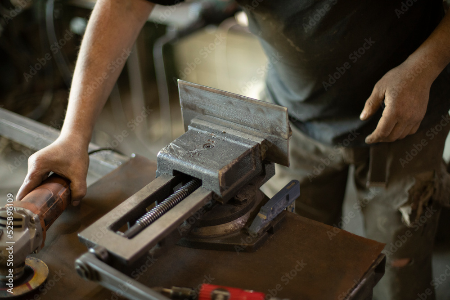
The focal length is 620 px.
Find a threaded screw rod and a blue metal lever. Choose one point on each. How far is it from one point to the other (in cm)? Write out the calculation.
Threaded screw rod: at (163, 208), depth ~ 89.8 cm
Blue metal lever: at (275, 207), depth ~ 96.3 cm
Offset in the image plane ~ 16.8 cm
Depth offset = 96.3 - 89.8 = 6.5 cm
Total distance = sqrt(offset in the image plane**2 + depth offset**2) = sqrt(16.8**2 + 6.5**2) = 18.0 cm
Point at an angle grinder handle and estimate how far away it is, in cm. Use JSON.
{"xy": [47, 199], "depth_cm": 97.3}
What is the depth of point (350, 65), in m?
1.144
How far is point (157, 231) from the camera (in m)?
0.855
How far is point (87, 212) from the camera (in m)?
1.056
